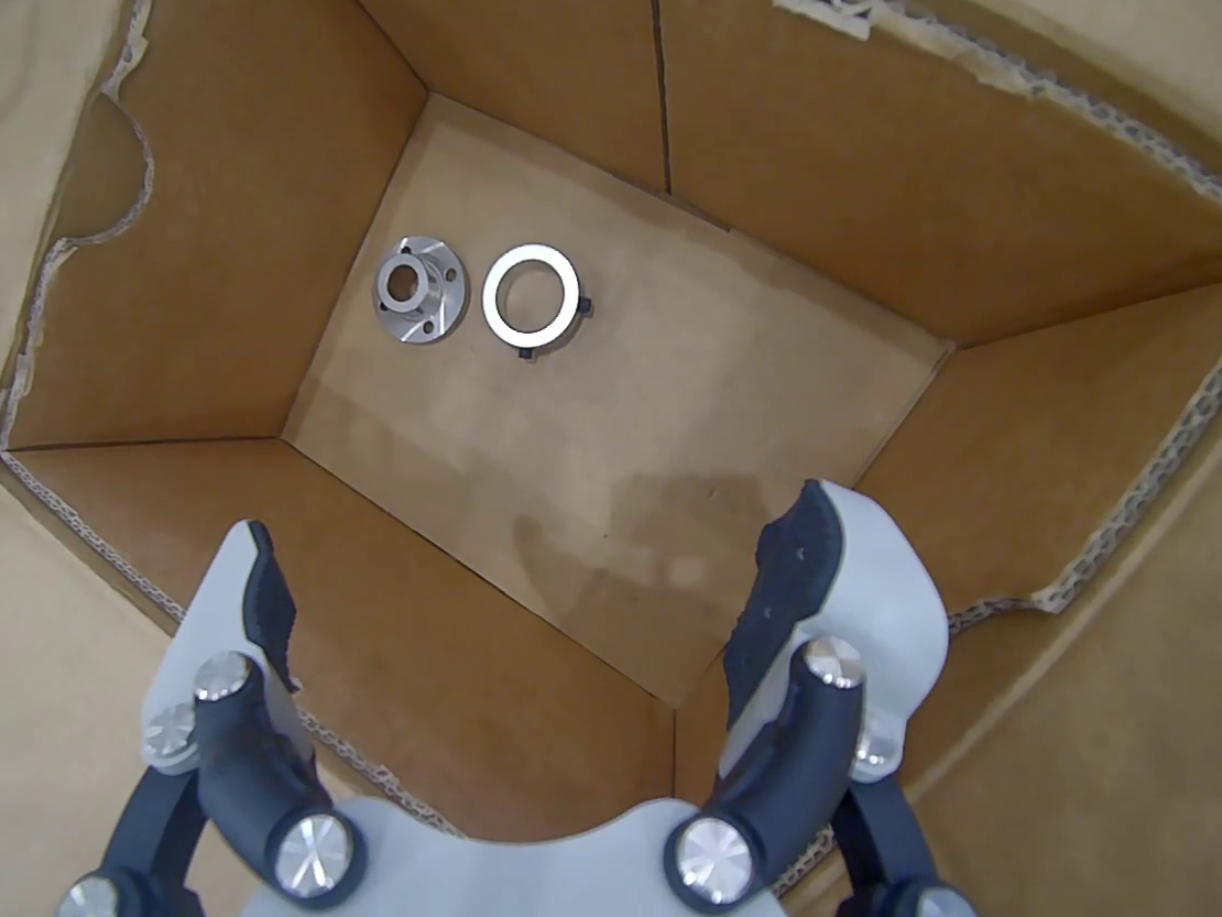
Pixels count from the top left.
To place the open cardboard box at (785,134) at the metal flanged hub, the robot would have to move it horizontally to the left in the image.
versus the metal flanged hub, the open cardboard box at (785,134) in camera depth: closer
